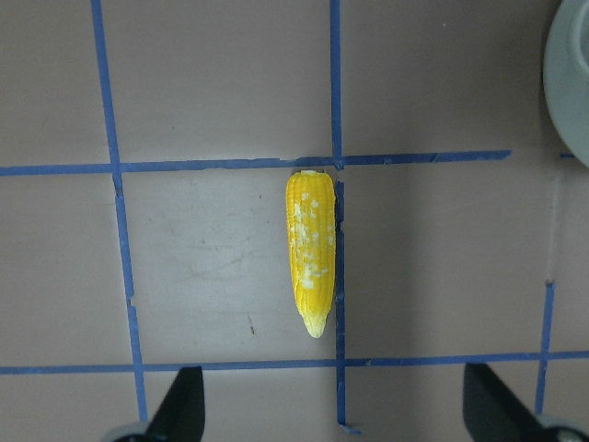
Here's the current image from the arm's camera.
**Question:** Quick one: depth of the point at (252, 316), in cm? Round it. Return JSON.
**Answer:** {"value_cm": 49}

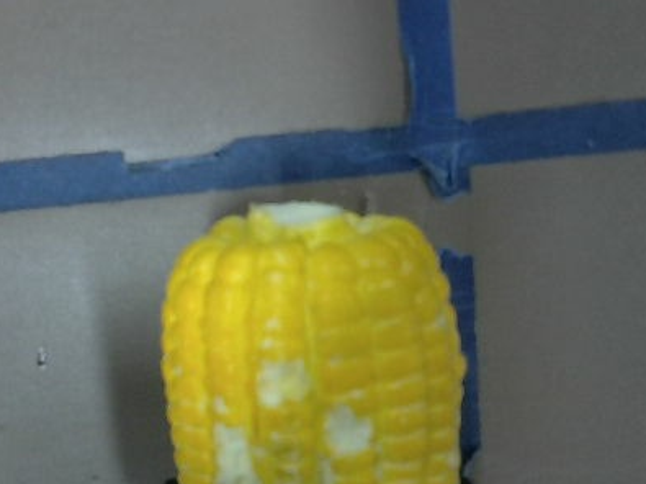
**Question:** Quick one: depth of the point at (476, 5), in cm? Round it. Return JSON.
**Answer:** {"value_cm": 15}

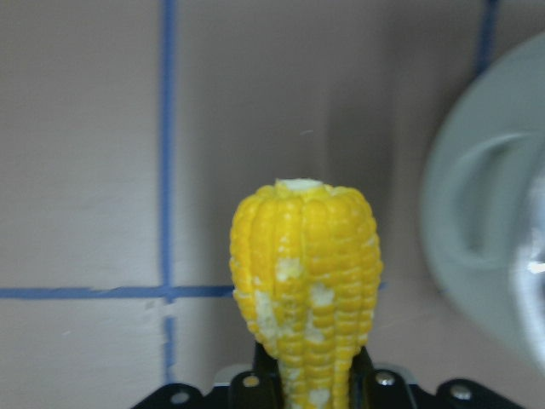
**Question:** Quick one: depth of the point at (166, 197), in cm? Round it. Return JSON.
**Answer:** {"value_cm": 30}

